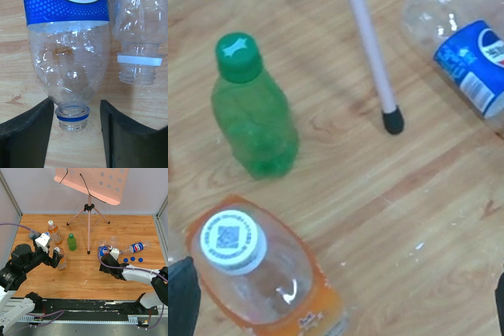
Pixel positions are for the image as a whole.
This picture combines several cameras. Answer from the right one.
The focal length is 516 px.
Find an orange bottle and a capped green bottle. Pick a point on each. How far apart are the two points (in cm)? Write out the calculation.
Orange bottle: pixel (268, 293), depth ≈ 28.7 cm
Capped green bottle: pixel (254, 115), depth ≈ 38.9 cm
Gap across the image ≈ 12.1 cm
Depth gap = 38.9 - 28.7 = 10.2 cm
Total distance = √(gap across the image² + depth gap²) = √(12.1² + 10.2²) = 15.8 cm
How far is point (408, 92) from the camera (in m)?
0.521
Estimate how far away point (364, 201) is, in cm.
47.7
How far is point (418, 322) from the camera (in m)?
0.436
